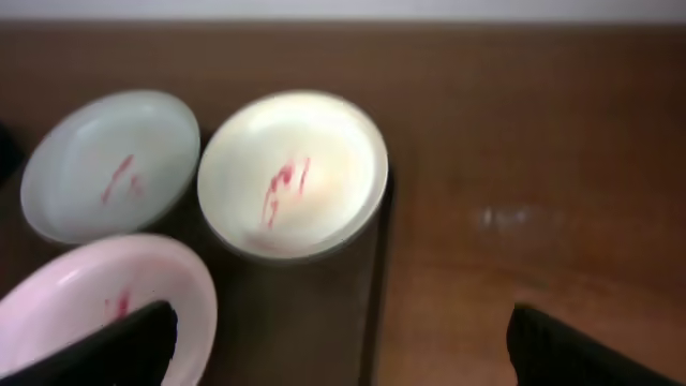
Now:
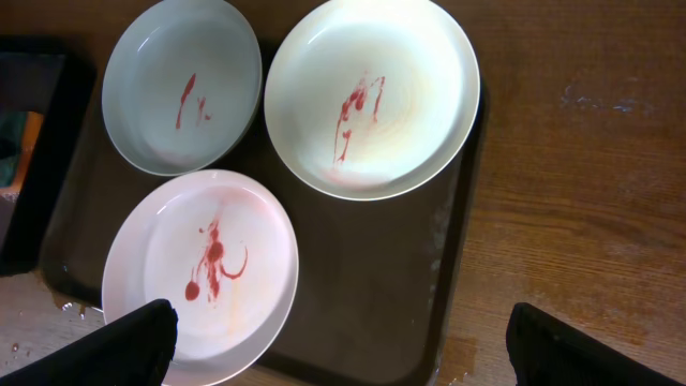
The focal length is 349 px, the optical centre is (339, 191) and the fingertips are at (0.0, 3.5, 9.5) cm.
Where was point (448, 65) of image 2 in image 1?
[363, 149]
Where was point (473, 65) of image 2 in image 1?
[381, 147]
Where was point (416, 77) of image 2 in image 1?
[336, 158]
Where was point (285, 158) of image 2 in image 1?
[215, 224]
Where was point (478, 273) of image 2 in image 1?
[402, 326]
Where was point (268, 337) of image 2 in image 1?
out of view
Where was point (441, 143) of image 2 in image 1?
[359, 207]
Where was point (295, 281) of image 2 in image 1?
[214, 340]
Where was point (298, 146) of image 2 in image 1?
[227, 214]
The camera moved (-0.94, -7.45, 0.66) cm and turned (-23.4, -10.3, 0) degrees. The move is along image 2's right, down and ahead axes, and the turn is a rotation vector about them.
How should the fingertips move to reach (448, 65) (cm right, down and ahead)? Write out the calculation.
Same point in image 1: (363, 149)
Lens distortion: small
Without the rotation = (363, 149) rotated by (23.4, 10.3, 0) degrees = (437, -17)
Disparity in y = -17 - 65 = -82 px
Pixels from centre = -17 - 191 = -208 px
Depth = (focal length * move down - pixels from centre * move ahead) / disparity = (349 * (-7.45) - (-208) * 0.66) / (-82) = (-2600.05 - (-137.28)) / (-82) = -2462.77 / (-82) = 30.0 cm
Right of the camera = (x - centre x) * depth / focal length = (448 - 339) * 30.0 / 349 = 9.4 cm
Down from the camera = (y - centre y) * depth / focal length = (65 - 191) * 30.0 / 349 = -10.8 cm
Offset = (right, down, depth) - fingertips = (9.4, -10.8, 30.0) - (0.0, 3.5, 9.5) = (9.4, -14.3, 20.5) cm
Would the fingertips close on that exact spot? no
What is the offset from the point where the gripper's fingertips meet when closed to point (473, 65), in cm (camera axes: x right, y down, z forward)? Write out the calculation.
Same point in image 1: (381, 147)
Lens distortion: small
Without the rotation = (381, 147) rotated by (23.4, 10.3, 0) degrees = (460, -22)
Disparity in y = -22 - 65 = -87 px
Pixels from centre = -22 - 191 = -213 px
Depth = (focal length * move down - pixels from centre * move ahead) / disparity = (349 * (-7.45) - (-213) * 0.66) / (-87) = (-2600.05 - (-140.58)) / (-87) = -2459.47 / (-87) = 28.3 cm
Right of the camera = (x - centre x) * depth / focal length = (473 - 339) * 28.3 / 349 = 10.9 cm
Down from the camera = (y - centre y) * depth / focal length = (65 - 191) * 28.3 / 349 = -10.2 cm
Offset = (right, down, depth) - fingertips = (10.9, -10.2, 28.3) - (0.0, 3.5, 9.5) = (10.9, -13.7, 18.8) cm
Would the fingertips close on that exact spot? no
